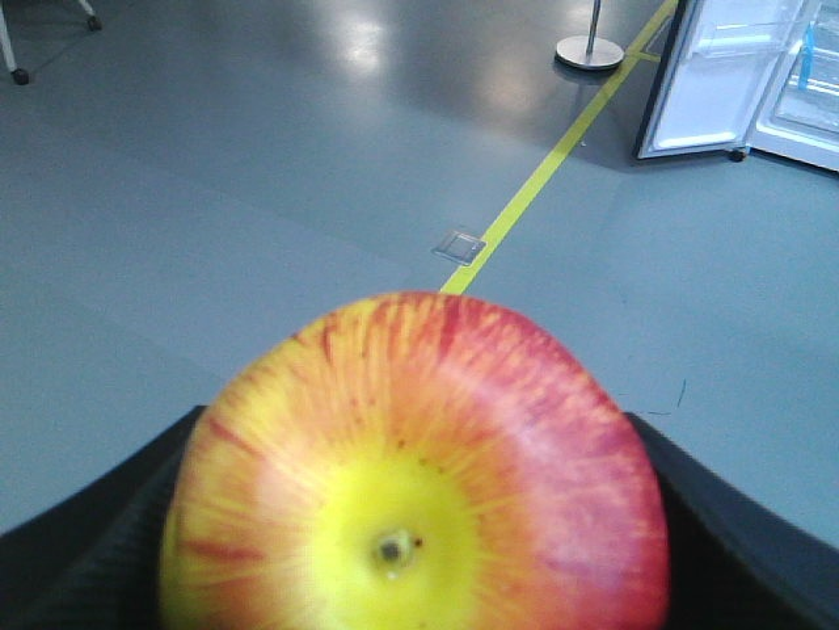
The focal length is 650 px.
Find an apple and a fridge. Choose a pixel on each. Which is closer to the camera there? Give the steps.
Apple: at (417, 466), depth ≈ 8.6 cm
Fridge: at (747, 79), depth ≈ 196.5 cm
Compare the depths: 8.6 < 196.5
Closer to the camera: apple
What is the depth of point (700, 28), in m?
1.773
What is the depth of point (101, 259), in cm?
175.9
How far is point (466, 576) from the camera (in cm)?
8.2
